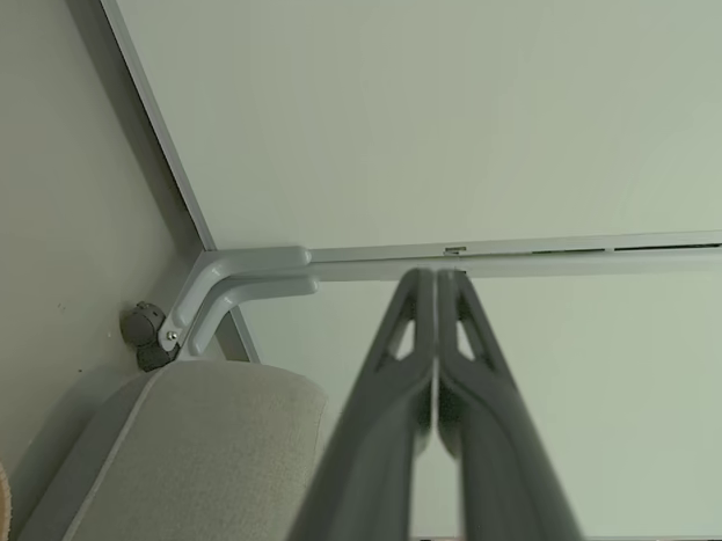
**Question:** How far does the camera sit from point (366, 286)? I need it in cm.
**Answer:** 100.2 centimetres.

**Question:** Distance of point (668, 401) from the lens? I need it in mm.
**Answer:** 1111 millimetres.

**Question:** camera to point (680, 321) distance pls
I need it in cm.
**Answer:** 96.7 centimetres.

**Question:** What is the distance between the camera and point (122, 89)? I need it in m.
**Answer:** 0.871 metres.

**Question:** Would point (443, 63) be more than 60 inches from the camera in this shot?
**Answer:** No.

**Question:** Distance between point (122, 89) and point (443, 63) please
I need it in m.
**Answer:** 0.483 metres.

